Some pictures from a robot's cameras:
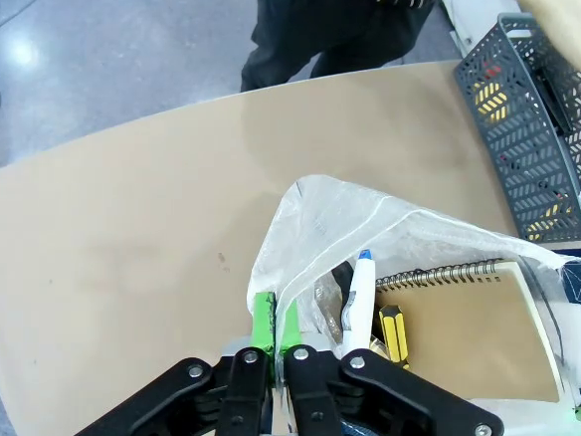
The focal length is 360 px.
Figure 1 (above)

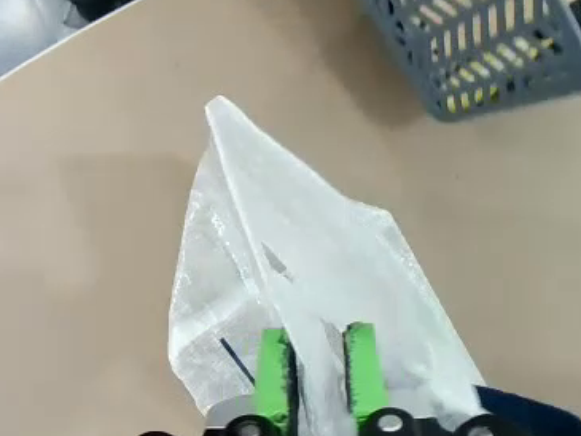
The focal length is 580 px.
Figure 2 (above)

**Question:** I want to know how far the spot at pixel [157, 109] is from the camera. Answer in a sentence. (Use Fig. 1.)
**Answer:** It's 127.5 centimeters away.

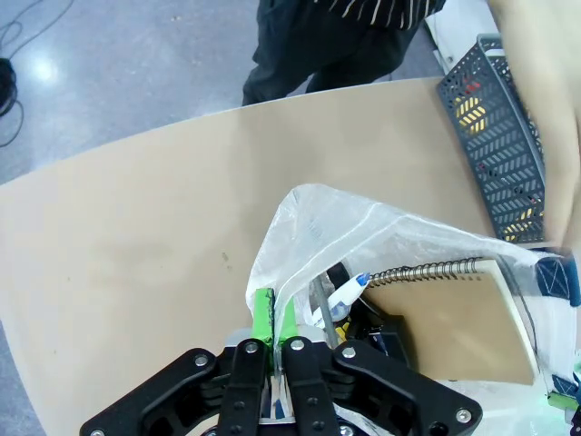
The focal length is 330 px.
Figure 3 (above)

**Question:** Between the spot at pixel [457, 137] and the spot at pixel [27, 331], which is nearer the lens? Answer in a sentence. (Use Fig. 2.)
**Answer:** It looks like the spot at pixel [27, 331] is nearer.

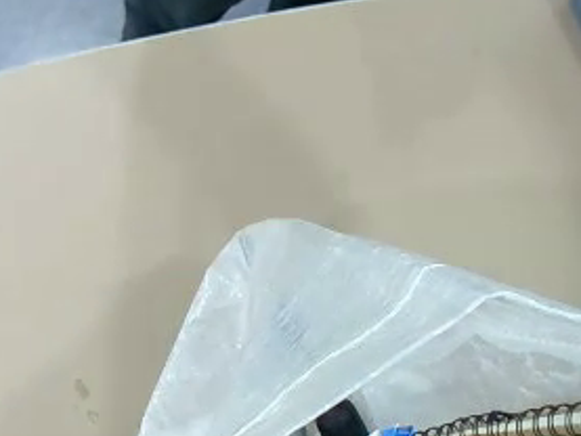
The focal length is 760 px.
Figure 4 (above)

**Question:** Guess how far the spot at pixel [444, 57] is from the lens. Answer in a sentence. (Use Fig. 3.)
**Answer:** I'd estimate 154.3 centimeters.

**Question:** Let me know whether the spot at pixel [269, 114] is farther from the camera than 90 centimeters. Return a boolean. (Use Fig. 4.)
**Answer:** false

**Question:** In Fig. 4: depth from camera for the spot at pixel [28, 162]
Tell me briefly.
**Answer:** Depth: 36.9 centimeters.

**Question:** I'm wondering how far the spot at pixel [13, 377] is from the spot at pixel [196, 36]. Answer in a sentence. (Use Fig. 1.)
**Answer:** It comes to 141.9 centimeters.

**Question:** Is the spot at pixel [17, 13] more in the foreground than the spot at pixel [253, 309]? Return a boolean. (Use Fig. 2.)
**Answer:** false

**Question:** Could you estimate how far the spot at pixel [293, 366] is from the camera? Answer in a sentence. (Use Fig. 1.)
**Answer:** It's about 10.2 centimeters away.

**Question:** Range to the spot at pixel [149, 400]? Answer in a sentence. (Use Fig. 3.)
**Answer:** It's about 8.0 centimeters away.

